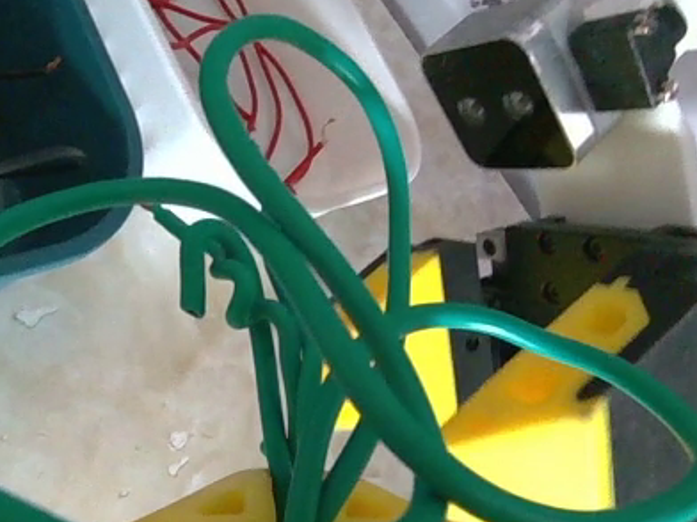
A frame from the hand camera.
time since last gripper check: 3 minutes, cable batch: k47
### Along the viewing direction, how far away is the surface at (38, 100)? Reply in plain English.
I'd say 9.3in.

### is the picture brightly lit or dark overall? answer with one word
bright

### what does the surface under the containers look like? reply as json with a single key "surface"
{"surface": "pale, with some flaky white marks"}

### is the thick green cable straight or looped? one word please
looped

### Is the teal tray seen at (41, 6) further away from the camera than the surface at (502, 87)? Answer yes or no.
Yes

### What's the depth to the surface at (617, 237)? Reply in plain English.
Somewhere near 7.3in.

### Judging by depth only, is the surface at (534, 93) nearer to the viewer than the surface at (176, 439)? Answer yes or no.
Yes

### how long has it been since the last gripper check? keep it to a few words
3 minutes

